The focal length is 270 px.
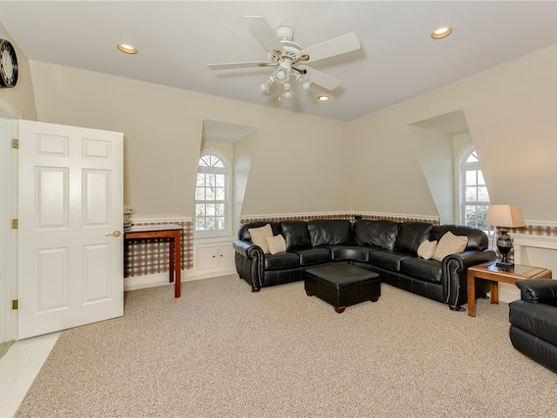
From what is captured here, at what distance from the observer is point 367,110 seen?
4.62m

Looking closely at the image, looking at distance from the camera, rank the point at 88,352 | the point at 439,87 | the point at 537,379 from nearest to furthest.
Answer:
the point at 537,379, the point at 88,352, the point at 439,87

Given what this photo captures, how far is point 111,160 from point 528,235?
5170mm

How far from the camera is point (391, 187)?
5042mm

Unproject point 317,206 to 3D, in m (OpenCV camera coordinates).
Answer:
(0.86, -0.05, 5.81)

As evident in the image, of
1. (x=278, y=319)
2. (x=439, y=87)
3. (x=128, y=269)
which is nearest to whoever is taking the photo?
(x=278, y=319)

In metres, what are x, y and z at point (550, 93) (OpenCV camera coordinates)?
(2.90, -1.22, 2.71)

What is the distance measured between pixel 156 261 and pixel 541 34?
5.49 meters

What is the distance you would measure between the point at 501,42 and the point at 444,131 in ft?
7.18

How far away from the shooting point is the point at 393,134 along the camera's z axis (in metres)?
4.54

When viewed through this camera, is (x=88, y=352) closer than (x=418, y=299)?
Yes

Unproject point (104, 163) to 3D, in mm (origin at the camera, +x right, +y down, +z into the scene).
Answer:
(-1924, -507, 3111)

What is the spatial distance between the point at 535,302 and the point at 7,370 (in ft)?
14.4

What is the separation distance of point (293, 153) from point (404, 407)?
409cm

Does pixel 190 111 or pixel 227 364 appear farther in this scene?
pixel 190 111

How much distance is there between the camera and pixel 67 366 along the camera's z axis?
91.3 inches

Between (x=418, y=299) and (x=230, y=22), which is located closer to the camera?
(x=230, y=22)

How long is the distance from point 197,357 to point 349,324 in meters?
1.57

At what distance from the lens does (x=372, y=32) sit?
242 centimetres

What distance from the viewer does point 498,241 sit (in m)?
3.10

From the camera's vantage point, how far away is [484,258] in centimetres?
333

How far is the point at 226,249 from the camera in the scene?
5.09 m

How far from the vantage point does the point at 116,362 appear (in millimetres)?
2344
